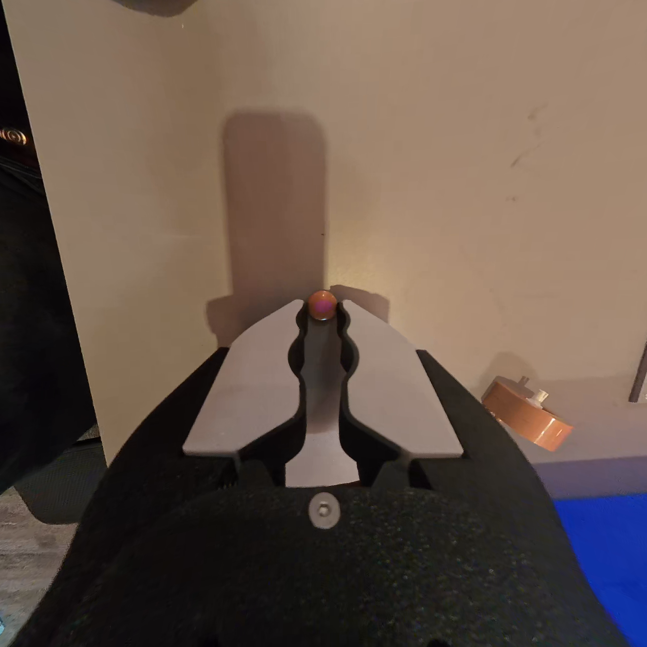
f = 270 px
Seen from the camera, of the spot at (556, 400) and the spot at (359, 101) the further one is the spot at (556, 400).
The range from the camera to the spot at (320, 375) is 15.8 centimeters.
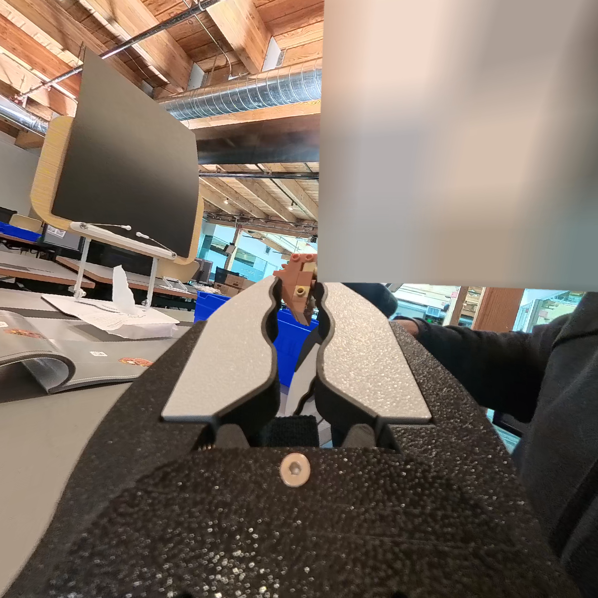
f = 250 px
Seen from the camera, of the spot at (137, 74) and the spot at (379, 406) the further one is the spot at (137, 74).
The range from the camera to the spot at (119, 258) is 225.4 centimeters.
